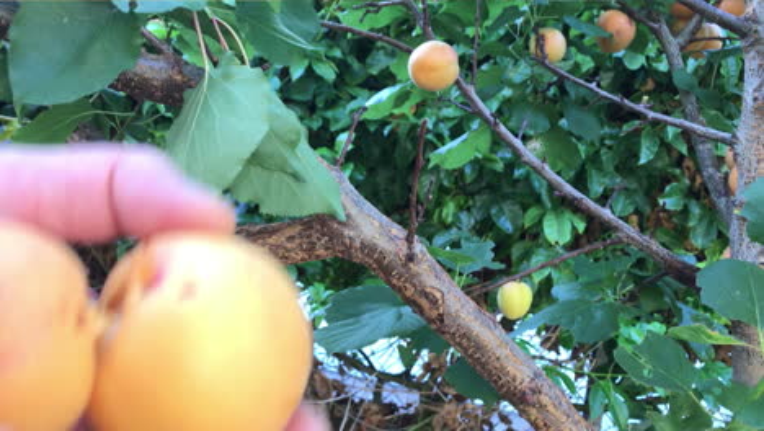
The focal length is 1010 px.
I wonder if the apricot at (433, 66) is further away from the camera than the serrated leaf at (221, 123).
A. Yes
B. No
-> A. Yes
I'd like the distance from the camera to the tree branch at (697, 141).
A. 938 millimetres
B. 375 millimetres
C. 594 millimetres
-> A. 938 millimetres
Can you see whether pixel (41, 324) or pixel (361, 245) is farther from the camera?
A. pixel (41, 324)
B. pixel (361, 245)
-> B. pixel (361, 245)
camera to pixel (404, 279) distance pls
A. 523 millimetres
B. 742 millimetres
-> B. 742 millimetres
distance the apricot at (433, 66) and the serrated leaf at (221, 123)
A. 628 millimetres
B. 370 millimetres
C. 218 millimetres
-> B. 370 millimetres
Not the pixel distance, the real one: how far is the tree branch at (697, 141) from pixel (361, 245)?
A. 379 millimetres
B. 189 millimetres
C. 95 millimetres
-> A. 379 millimetres
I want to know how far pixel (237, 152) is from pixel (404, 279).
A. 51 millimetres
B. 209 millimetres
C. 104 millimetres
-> B. 209 millimetres
